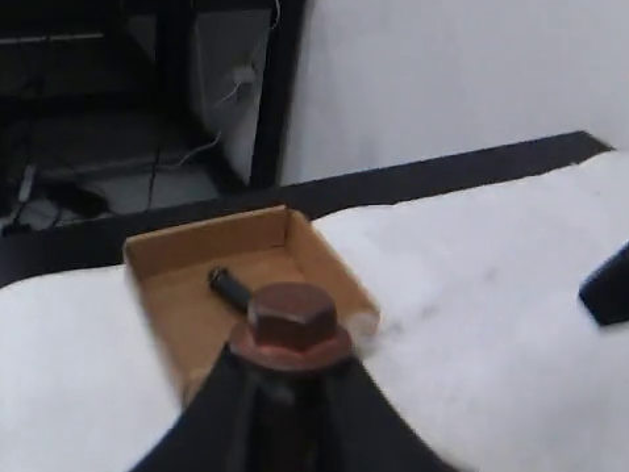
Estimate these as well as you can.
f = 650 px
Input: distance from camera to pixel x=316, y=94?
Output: About 149 centimeters.
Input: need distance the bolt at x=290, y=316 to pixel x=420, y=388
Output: About 42 centimeters.
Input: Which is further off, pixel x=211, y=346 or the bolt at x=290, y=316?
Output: Pixel x=211, y=346.
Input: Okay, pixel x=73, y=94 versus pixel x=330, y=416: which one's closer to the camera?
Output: Pixel x=330, y=416.
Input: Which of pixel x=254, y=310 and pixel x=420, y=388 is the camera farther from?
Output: Pixel x=420, y=388.
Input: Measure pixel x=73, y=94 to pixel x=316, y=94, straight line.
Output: About 113 centimeters.
